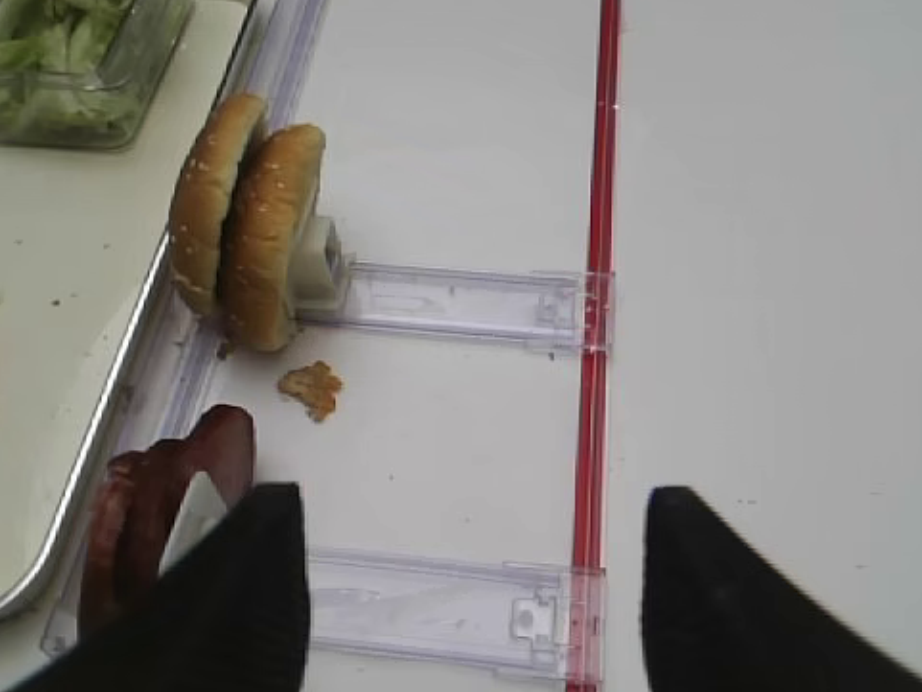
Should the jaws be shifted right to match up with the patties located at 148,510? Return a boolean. false
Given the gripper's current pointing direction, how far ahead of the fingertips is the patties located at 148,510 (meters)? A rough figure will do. 0.15 m forward.
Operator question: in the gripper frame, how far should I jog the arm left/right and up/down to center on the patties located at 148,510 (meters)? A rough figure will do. 0.10 m left / 0.09 m down.
